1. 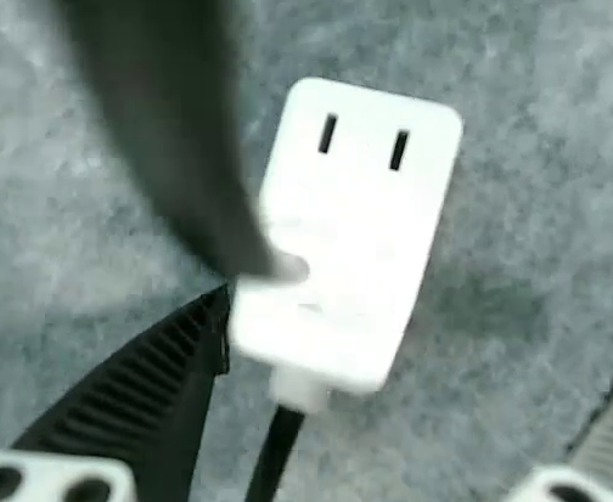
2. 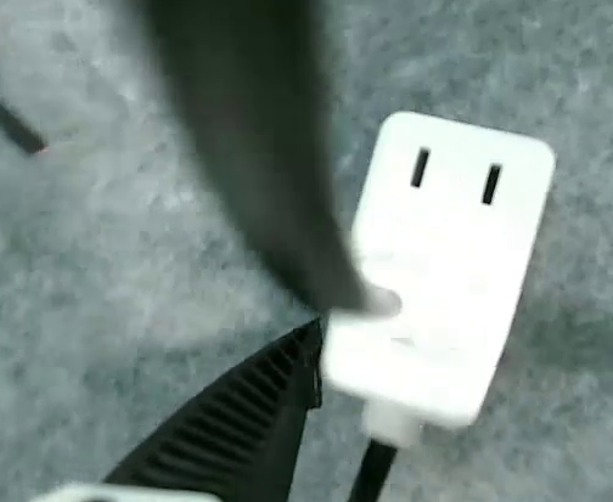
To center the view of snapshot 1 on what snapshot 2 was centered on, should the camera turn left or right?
left
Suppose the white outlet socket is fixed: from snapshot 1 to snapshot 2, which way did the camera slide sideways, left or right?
left
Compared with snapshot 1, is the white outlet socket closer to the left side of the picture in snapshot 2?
no
